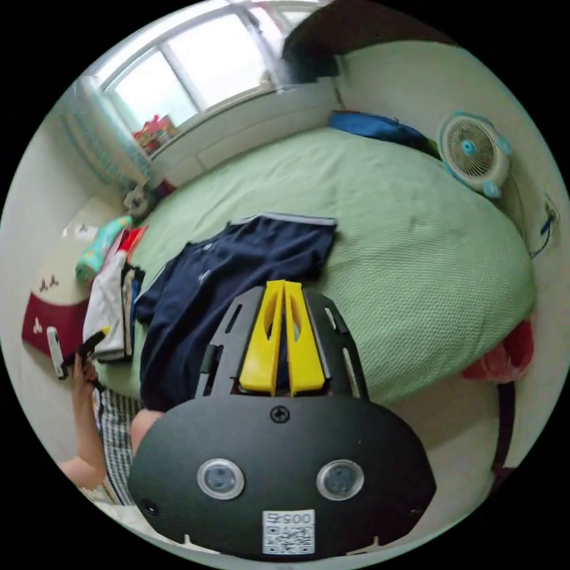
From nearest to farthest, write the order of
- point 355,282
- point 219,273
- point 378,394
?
point 378,394
point 355,282
point 219,273

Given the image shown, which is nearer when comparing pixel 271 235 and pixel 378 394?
pixel 378 394

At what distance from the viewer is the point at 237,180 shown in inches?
26.42

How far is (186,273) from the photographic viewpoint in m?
0.420

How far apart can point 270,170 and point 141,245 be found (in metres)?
0.884

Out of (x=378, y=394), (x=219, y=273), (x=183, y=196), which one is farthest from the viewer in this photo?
(x=183, y=196)

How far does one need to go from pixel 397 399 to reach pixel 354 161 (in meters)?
0.657

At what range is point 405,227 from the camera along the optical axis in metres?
0.266

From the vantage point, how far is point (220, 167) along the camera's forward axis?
95.5 centimetres

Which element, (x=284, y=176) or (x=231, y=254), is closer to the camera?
(x=231, y=254)

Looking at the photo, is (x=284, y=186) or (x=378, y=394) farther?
(x=284, y=186)

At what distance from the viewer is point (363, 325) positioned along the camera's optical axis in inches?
8.97

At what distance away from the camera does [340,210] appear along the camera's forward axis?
0.340m

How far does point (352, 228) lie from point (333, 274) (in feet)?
0.368

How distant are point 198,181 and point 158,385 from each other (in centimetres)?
128.7

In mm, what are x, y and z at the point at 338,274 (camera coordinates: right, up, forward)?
(88, 27, 275)

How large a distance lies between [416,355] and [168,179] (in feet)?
6.046

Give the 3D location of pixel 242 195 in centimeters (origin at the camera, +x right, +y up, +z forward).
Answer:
(-16.3, 34.9, 54.3)

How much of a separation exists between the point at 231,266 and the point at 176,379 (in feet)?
0.889

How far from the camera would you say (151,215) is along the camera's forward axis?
1.052m

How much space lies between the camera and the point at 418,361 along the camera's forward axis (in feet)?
0.602

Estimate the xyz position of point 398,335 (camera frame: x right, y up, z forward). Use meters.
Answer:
(0.162, -0.065, 0.204)

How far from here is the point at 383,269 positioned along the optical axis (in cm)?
25.3
